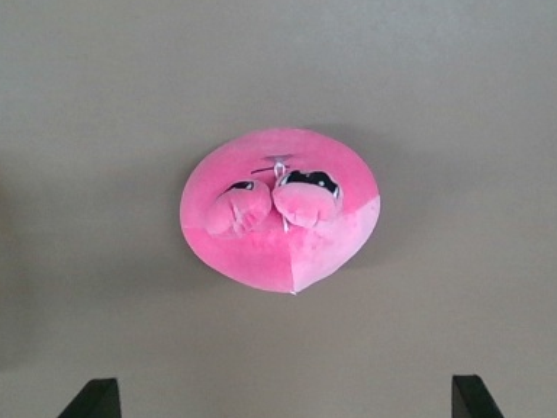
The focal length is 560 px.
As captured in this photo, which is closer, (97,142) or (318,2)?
(318,2)

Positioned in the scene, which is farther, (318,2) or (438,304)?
(438,304)

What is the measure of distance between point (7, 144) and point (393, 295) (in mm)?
455

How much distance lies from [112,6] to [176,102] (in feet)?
0.379

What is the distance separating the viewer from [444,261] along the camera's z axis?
2.043 ft

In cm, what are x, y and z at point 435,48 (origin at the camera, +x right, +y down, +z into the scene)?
(16.4, -16.8, 56.8)

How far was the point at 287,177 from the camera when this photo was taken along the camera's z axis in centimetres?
45.4

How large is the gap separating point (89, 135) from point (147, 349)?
9.94 inches

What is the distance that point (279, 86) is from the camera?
589 millimetres

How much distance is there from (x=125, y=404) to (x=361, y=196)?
398 millimetres

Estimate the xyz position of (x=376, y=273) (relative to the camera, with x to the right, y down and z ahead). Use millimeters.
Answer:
(111, 72, 632)

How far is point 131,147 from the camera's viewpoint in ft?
2.022

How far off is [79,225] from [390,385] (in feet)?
1.318

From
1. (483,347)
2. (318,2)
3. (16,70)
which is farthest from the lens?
(483,347)

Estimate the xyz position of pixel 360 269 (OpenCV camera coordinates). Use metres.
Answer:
(0.093, 0.067, 0.631)

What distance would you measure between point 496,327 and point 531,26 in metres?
0.337

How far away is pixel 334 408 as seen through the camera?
0.676 metres

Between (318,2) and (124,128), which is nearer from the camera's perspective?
(318,2)

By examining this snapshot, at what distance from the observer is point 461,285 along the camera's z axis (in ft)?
2.060

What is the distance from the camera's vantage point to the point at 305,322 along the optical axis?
2.138 feet

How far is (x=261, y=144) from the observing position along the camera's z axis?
522 millimetres

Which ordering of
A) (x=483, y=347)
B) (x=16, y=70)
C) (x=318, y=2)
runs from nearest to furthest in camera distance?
(x=318, y=2) < (x=16, y=70) < (x=483, y=347)

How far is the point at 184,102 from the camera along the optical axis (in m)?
0.600
